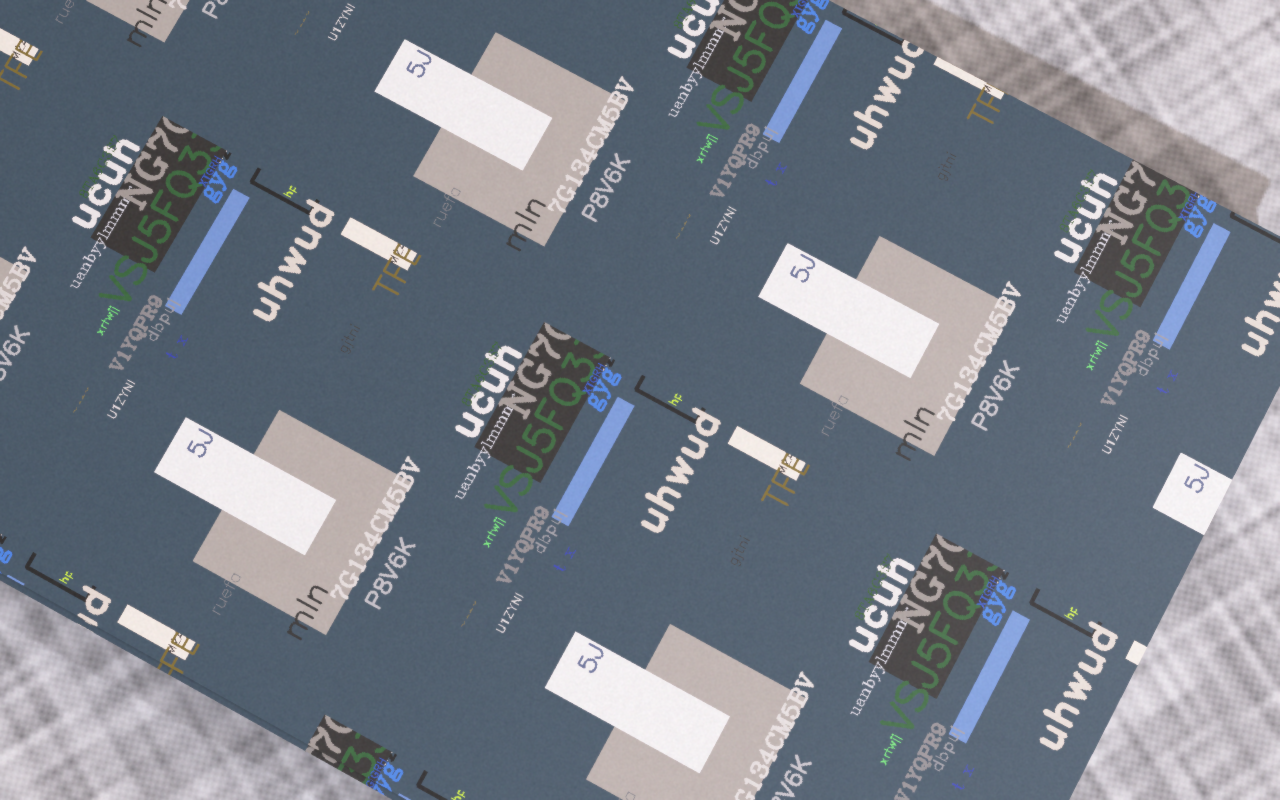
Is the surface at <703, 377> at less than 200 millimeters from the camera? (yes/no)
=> no
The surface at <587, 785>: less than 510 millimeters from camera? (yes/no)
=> yes
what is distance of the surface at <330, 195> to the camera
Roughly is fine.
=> It's roughly 274 millimeters from the lens.
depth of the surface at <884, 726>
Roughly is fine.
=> That's 265 millimeters.
